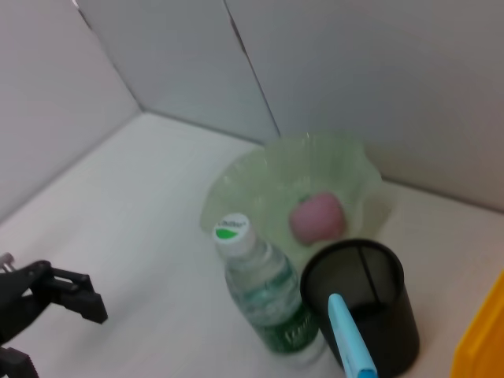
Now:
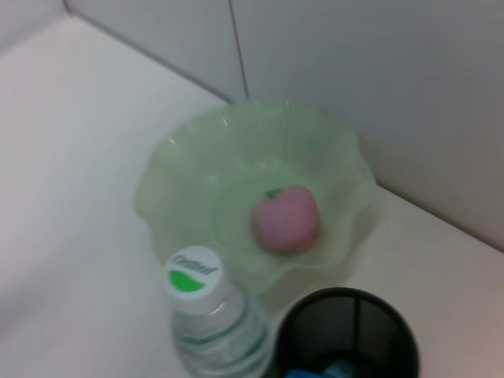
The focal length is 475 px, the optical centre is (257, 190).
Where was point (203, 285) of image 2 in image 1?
[237, 233]
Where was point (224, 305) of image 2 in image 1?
[256, 250]
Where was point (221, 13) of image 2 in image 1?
[246, 77]
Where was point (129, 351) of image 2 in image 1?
[210, 332]
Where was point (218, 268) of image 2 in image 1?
[246, 222]
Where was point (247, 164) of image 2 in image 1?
[285, 185]
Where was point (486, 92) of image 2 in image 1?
[433, 86]
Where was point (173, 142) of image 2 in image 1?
[224, 177]
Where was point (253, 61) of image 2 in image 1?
[276, 107]
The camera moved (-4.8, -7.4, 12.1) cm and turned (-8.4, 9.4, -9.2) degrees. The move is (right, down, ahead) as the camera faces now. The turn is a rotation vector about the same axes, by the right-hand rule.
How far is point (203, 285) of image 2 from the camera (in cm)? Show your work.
Same point in image 1: (237, 233)
Lens distortion: small
Without the rotation = (237, 233) rotated by (8.4, -9.4, 9.2) degrees = (157, 153)
Shift in y = 153 - 285 = -132 px
Pixels from centre = 153 - 190 = -37 px
Depth = (focal length · move down - pixels from centre · move ahead) / shift = (475 · (-7.4) - (-37) · 12.1) / (-132) = (-3515 - (-447.7)) / (-132) = -3067.3 / (-132) = 23.2 cm
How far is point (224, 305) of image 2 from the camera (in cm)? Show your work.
Same point in image 1: (256, 250)
Lens distortion: small
Without the rotation = (256, 250) rotated by (8.4, -9.4, 9.2) degrees = (174, 173)
Shift in y = 173 - 305 = -132 px
Pixels from centre = 173 - 190 = -17 px
Depth = (focal length · move down - pixels from centre · move ahead) / shift = (475 · (-7.4) - (-17) · 12.1) / (-132) = (-3515 - (-205.7)) / (-132) = -3309.3 / (-132) = 25.1 cm
